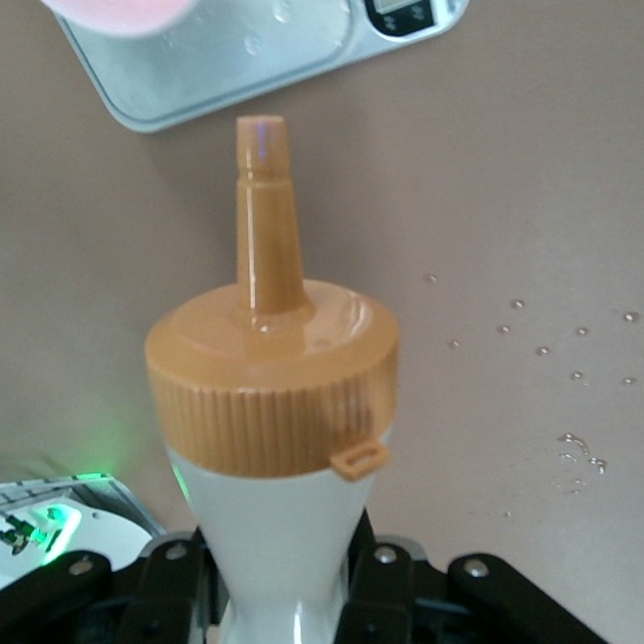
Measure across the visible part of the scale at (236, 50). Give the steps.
Real size ≈ 18.3 cm
Opposite edges: (89, 76), (431, 37)
Size in the image = √((431 - 89)² + (76 - 37)²) = 344 px
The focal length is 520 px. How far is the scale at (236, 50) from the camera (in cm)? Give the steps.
Depth = focal length · real size / size in the image = 520 · 18.3 / 344 = 27.7 cm
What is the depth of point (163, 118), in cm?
28.9
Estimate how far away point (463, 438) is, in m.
0.493
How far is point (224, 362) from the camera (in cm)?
9.3
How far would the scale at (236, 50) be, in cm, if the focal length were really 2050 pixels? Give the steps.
Depth = focal length · real size / size in the image = 2050 · 18.3 / 344 = 109.1 cm
